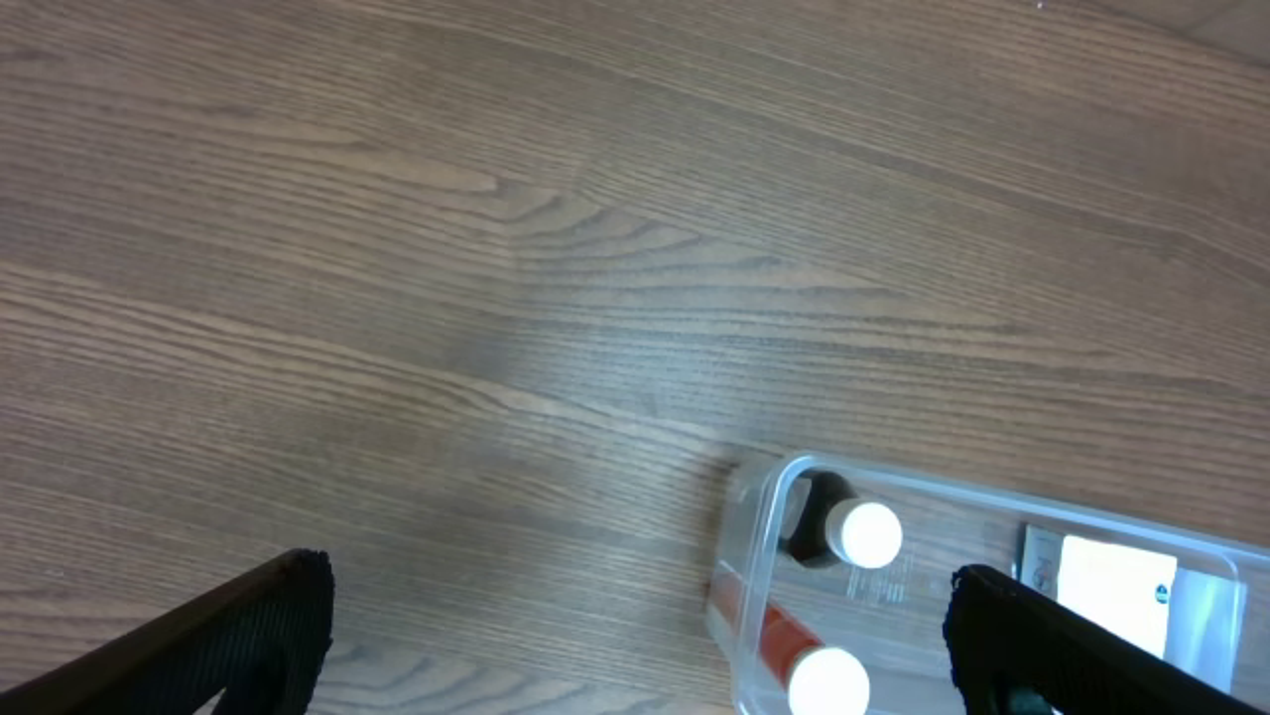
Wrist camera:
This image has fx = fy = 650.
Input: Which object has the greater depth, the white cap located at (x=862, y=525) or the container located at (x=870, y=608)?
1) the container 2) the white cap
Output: 1
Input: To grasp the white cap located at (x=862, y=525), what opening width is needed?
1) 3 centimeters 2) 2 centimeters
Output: 1
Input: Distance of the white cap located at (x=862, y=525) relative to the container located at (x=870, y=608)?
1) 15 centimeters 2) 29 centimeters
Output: 1
